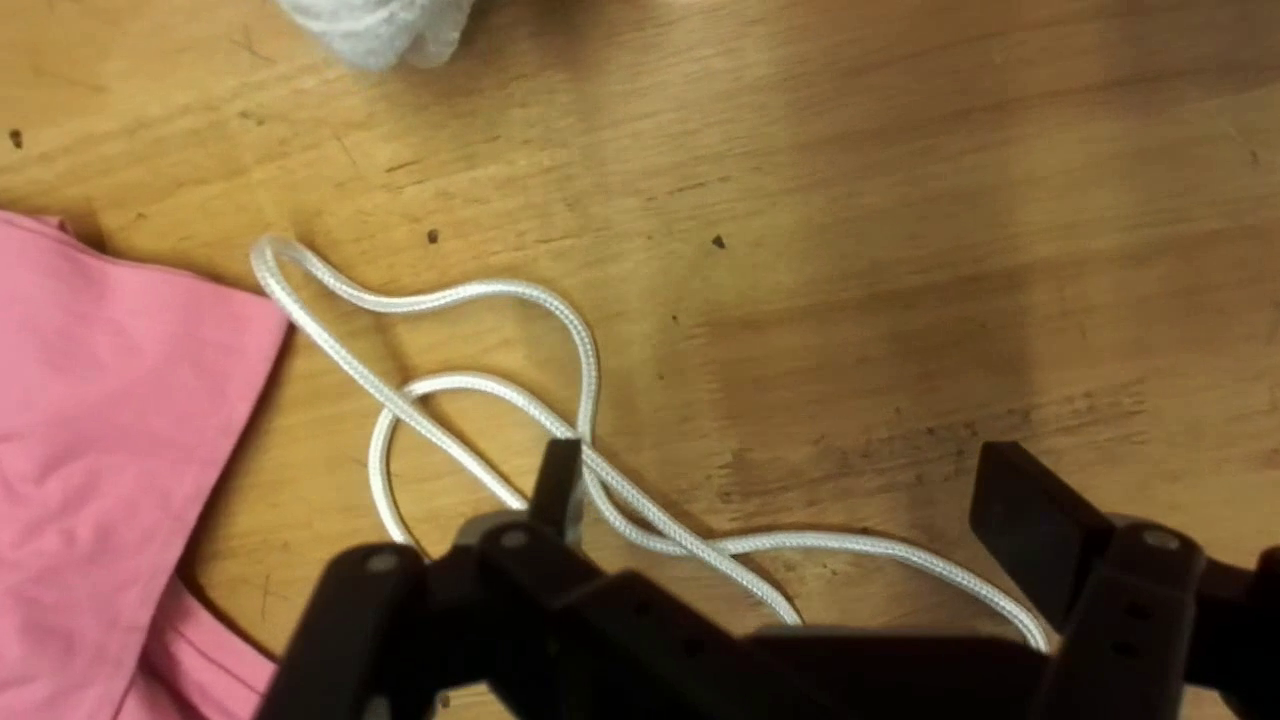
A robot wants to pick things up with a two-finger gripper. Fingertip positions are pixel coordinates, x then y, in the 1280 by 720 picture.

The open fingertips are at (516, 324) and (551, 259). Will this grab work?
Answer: Yes

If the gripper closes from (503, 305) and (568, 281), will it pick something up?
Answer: No

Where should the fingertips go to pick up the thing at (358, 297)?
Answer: [[451, 240], [460, 349]]

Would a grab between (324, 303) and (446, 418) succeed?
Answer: No

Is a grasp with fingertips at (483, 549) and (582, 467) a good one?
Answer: No

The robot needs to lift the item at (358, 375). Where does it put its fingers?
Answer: [[366, 406], [434, 356]]

